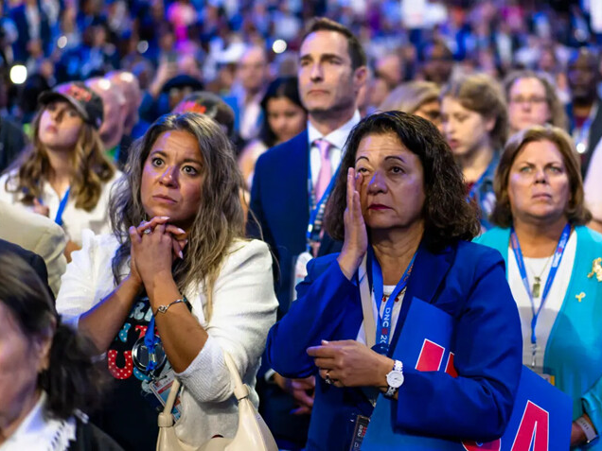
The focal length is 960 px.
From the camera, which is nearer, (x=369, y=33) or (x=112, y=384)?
(x=112, y=384)

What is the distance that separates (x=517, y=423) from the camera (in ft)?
9.17

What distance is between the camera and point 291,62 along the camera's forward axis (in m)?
8.22

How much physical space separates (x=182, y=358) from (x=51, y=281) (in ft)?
3.13

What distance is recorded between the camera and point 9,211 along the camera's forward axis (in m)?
3.70

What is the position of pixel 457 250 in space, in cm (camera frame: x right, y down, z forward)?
(48, 8, 296)

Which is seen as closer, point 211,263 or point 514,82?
point 211,263

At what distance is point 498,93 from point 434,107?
1.28ft

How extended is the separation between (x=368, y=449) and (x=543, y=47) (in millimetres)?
15923

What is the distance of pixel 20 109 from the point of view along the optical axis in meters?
8.55

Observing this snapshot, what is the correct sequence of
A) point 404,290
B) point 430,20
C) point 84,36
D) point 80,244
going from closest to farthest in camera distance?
point 404,290 < point 80,244 < point 84,36 < point 430,20

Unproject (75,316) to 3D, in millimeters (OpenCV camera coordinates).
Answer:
(-766, 308, 3262)

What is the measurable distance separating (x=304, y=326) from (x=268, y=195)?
1.78 m

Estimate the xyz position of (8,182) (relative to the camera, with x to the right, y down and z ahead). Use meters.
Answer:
(-1.60, -0.23, 5.23)

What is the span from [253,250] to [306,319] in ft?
1.67

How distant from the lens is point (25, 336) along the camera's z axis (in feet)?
6.99

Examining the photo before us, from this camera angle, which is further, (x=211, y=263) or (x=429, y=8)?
(x=429, y=8)

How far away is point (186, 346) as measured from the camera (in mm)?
2969

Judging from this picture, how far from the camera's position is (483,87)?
5499 mm

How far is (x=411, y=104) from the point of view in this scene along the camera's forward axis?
5.68 m

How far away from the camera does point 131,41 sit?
1564 centimetres

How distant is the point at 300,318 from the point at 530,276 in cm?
141

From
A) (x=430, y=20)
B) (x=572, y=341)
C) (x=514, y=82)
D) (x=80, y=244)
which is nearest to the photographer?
(x=572, y=341)
